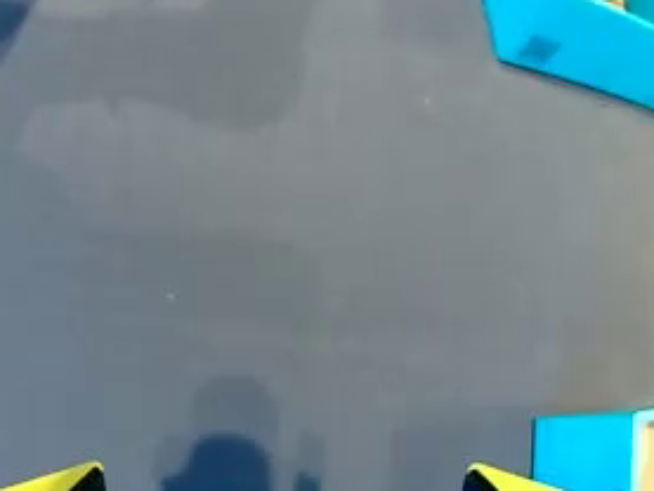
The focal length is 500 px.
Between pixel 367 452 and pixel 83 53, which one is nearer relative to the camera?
pixel 367 452

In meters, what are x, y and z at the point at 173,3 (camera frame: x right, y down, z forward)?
(-0.170, -0.283, 0.506)

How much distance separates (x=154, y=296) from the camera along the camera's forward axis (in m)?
0.403

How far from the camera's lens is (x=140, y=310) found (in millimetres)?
397

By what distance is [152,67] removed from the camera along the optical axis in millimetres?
474

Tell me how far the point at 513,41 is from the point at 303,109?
267 mm

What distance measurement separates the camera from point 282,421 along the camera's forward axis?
38.8cm

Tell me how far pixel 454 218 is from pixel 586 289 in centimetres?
16.8

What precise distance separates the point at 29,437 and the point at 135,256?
0.188 meters

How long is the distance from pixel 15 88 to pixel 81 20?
11.2 cm

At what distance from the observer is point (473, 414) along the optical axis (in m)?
0.417

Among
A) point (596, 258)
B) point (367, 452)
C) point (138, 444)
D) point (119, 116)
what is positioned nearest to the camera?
point (138, 444)

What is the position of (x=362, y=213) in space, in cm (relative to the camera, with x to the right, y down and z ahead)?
(3.3, -3.0, 45.8)

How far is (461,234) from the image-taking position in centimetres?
46.9

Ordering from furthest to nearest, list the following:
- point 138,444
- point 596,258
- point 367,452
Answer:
point 596,258 > point 367,452 > point 138,444

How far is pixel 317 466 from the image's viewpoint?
381 mm

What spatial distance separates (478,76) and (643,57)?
0.225m

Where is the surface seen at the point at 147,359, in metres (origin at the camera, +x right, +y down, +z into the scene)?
(-0.148, 0.094, 0.385)

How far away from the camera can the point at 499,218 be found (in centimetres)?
48.3

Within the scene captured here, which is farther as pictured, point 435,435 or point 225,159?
point 225,159

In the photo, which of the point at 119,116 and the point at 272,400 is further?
the point at 119,116

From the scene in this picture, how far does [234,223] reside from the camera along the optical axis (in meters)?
0.435

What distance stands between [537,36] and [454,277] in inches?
11.93
